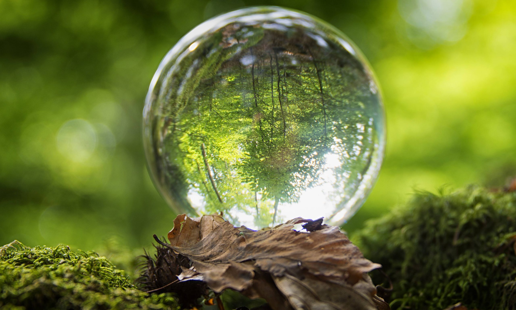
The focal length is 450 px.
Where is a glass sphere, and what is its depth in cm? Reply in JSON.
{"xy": [265, 120], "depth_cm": 14.0}
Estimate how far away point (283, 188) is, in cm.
14.3
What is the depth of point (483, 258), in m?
0.154
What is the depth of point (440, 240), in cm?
17.0
